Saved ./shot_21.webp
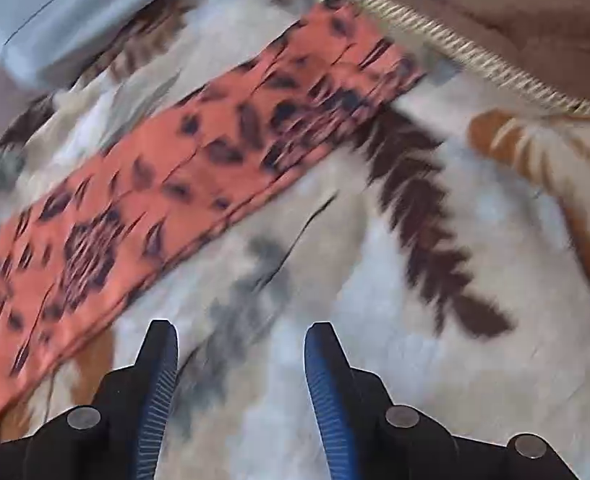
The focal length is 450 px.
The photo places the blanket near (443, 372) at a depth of 17.4 cm.
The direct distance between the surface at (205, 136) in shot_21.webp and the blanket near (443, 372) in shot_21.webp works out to 20.3 cm.
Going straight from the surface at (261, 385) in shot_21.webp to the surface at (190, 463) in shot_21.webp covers 5.3 cm.
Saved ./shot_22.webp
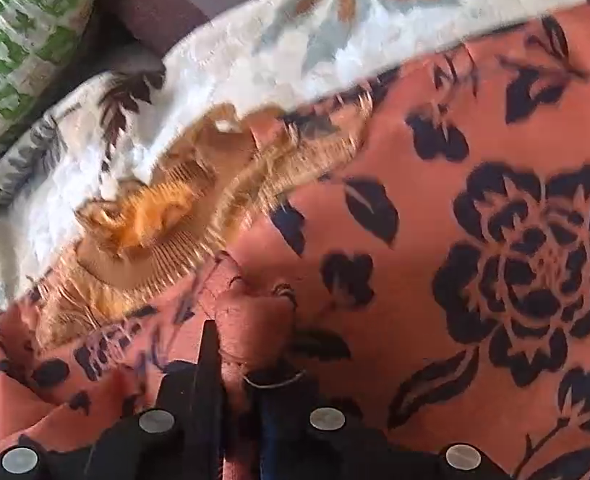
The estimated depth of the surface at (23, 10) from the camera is 29.8 cm.
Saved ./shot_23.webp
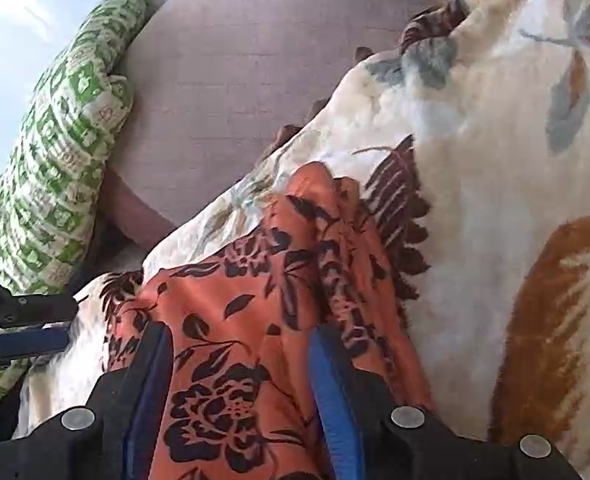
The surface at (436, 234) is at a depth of 25.8 cm.
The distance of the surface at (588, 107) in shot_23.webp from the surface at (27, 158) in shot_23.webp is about 57.9 cm.
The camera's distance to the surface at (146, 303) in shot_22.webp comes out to 22.5 cm.
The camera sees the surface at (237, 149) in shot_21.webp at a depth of 26.1 cm.
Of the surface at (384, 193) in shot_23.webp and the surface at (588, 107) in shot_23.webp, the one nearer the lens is the surface at (588, 107) in shot_23.webp.
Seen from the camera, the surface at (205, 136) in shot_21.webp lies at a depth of 28.2 cm.
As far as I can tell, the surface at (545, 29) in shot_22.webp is 14.6 cm from the camera.
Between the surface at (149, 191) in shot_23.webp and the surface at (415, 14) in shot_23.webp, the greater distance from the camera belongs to the surface at (149, 191) in shot_23.webp.
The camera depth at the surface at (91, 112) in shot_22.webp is 34.4 cm.
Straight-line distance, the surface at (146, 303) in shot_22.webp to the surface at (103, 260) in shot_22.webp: 6.0 cm.
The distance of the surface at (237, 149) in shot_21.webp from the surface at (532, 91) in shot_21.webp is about 17.7 cm.
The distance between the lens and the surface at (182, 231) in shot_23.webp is 50.5 cm.
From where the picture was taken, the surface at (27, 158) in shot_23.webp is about 48.4 cm away.
